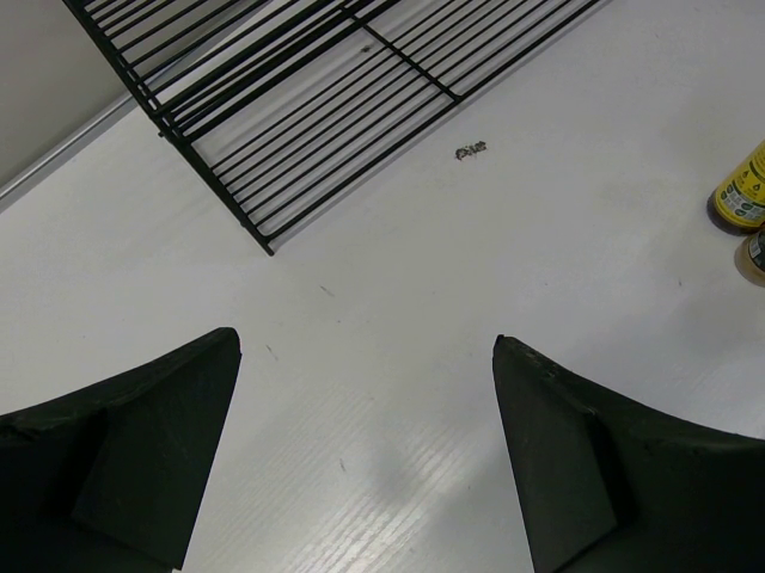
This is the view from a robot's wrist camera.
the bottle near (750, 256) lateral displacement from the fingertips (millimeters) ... 260 to the right
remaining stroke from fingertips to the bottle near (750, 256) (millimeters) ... 144
